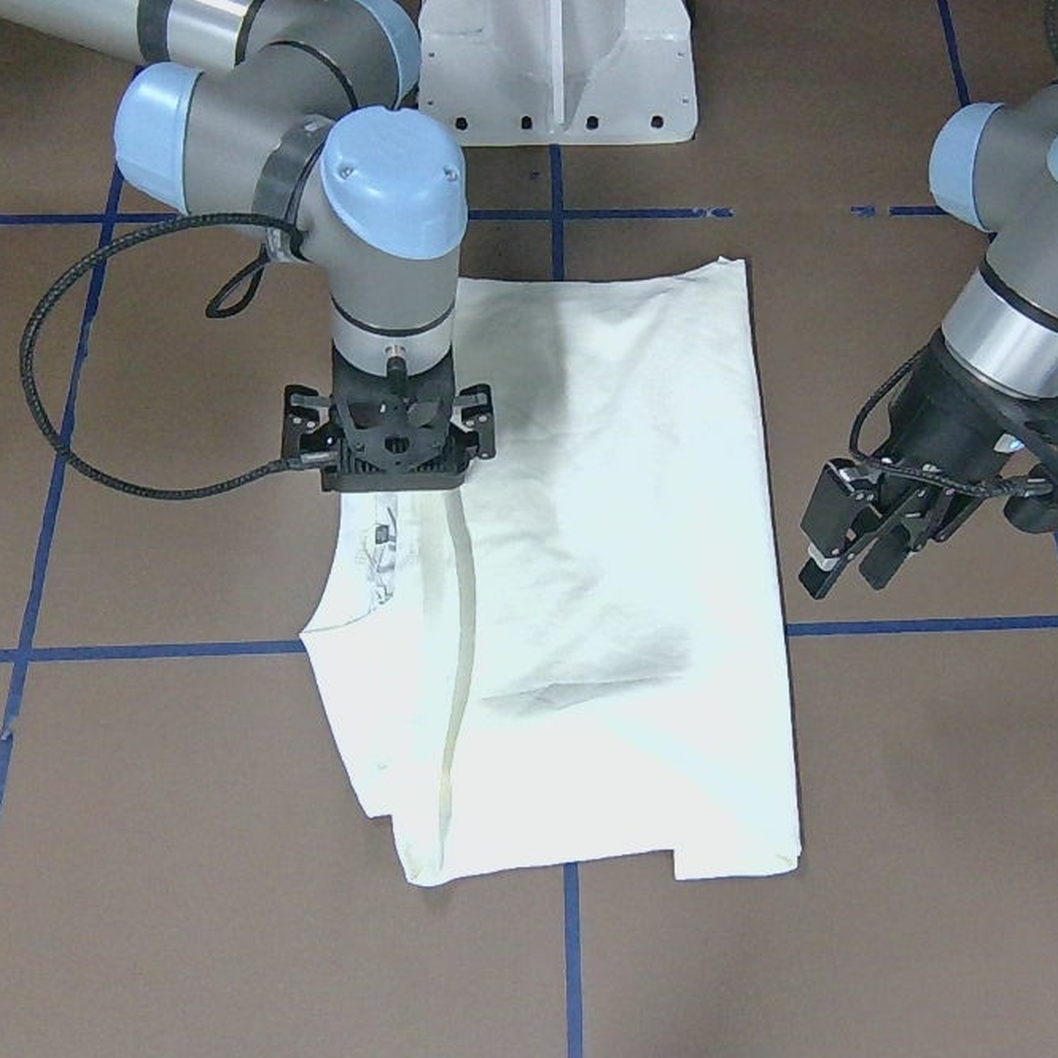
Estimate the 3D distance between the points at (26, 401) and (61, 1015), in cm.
46.7
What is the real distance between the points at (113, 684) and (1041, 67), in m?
1.01
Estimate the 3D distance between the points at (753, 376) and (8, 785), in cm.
63.6
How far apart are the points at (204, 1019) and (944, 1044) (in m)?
0.49
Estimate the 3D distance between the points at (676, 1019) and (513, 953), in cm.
11.7
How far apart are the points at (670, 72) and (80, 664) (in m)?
0.74
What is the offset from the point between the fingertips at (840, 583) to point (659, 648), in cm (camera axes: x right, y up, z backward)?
-11.6, -5.7, -10.6
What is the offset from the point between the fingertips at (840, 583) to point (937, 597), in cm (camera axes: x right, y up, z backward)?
10.2, -2.3, -14.4
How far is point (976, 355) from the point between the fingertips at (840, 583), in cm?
19.4
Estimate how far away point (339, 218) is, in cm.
58.6
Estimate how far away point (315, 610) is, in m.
0.83
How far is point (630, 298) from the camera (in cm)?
94.3
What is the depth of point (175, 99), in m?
0.59
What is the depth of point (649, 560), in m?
0.85
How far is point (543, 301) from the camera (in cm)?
93.5
